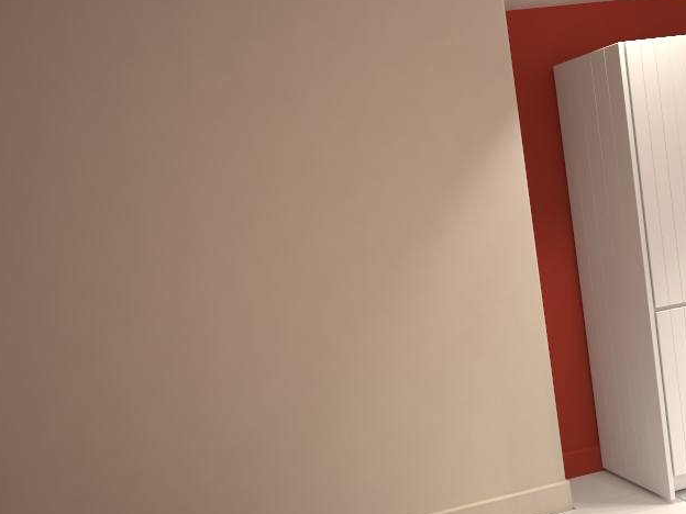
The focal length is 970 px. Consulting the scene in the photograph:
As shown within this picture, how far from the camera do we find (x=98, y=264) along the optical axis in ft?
14.3

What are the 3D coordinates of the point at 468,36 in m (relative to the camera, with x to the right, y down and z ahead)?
(0.61, -1.06, 4.70)

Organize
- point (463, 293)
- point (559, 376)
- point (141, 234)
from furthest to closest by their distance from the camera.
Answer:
point (559, 376) → point (463, 293) → point (141, 234)

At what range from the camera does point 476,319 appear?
15.6 ft

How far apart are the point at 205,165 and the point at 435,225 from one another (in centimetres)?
112

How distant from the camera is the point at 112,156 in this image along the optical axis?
14.3ft

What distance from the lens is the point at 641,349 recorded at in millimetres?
4771

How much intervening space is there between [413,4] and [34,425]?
8.43ft

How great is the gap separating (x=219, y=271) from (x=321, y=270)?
472 mm

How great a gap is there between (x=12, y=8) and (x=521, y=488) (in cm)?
323

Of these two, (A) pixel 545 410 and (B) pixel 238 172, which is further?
(A) pixel 545 410

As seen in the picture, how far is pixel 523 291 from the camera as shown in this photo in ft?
15.8

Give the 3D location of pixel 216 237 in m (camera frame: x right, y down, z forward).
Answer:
(-0.57, -0.08, 4.46)

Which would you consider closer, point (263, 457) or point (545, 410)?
point (263, 457)

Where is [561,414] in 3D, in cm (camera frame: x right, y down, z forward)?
(122, 88, 535)

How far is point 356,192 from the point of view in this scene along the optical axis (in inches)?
181

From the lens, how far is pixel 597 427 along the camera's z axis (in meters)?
5.40

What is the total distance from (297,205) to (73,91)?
3.55 ft

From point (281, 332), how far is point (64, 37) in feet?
5.20

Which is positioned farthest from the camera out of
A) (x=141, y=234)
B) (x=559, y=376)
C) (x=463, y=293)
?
(x=559, y=376)

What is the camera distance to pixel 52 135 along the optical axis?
4287 mm

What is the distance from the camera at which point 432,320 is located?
15.4ft

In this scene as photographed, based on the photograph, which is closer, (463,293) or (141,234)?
(141,234)
